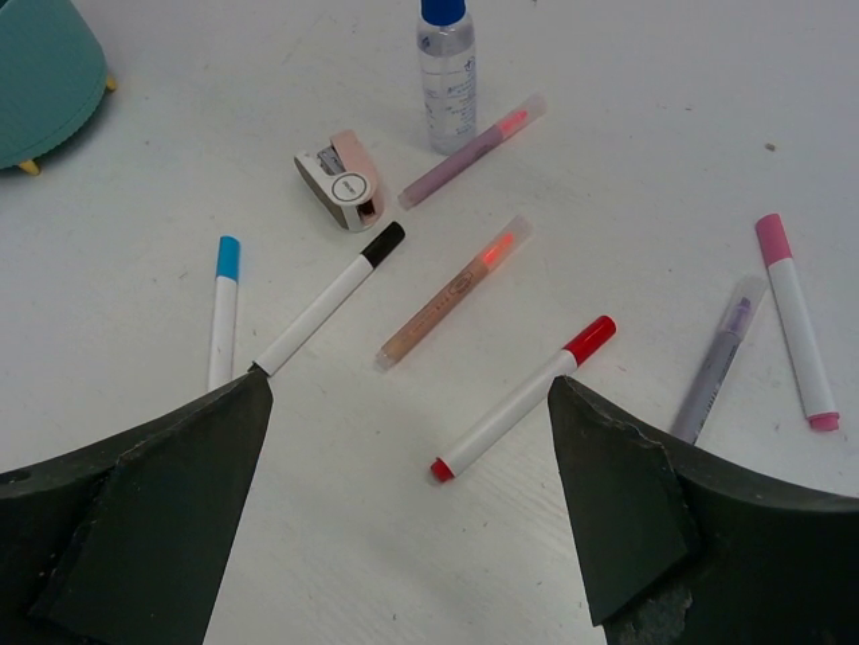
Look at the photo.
Operator question: is the pink-white block at (341, 179) on the right of the gripper? (Y/N) -> N.
Tell me whether the red-capped pen at (521, 399) or the blue-capped bottle at (444, 66) is closer to the end effector's fingertips. -> The red-capped pen.
Report fingertip-to-black-capped pen at (322, 312) range. -> 0.165 m.
What distance is the grey pen at (710, 363) from the robot's fingertips? -> 0.189 m.
At what distance from the camera does the pink-white block at (341, 179) appear? -> 0.314 m.
if the hand moves 0.04 m straight ahead, does it still fall short of the pink marker at (796, 323)
(Y/N) -> Y.
What's the forward offset of the blue-capped pen at (224, 309) from the fingertips along the tool axis? -> 0.122 m.
